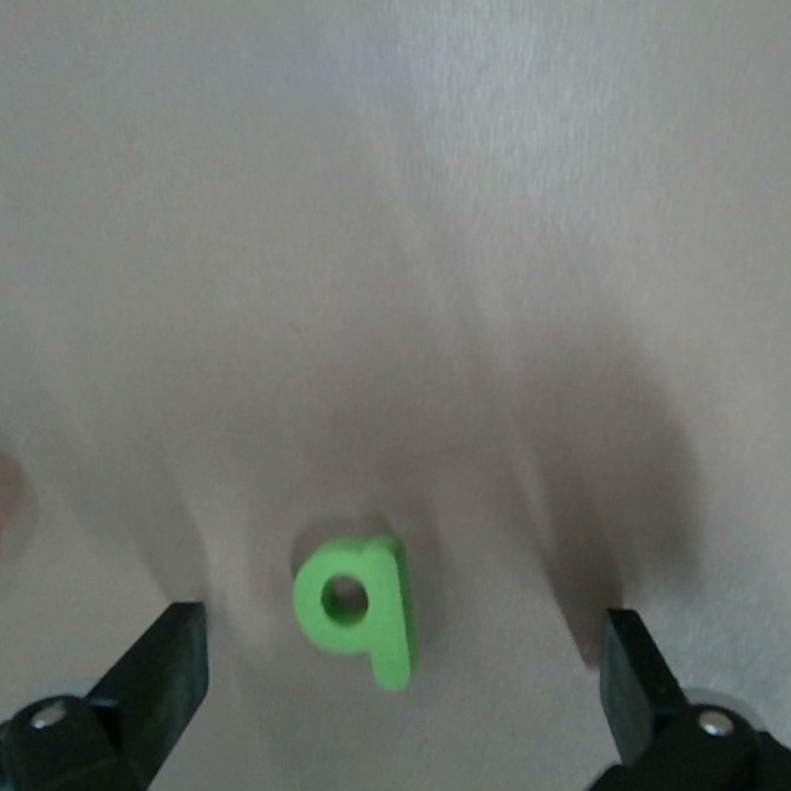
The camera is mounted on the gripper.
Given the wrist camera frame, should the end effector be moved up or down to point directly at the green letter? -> I'd say up.
